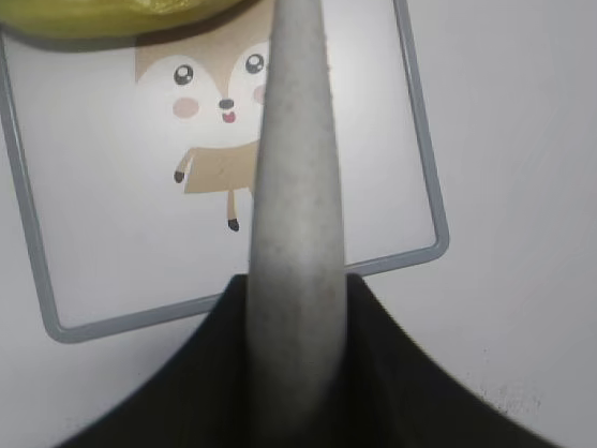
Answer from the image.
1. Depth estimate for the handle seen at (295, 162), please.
Approximately 9.5 cm
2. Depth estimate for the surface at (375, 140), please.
Approximately 29.2 cm
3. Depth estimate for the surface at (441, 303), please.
Approximately 30.5 cm
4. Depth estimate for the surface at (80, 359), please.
Approximately 28.8 cm
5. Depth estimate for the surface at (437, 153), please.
Approximately 30.0 cm
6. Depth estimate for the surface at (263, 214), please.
Approximately 9.5 cm
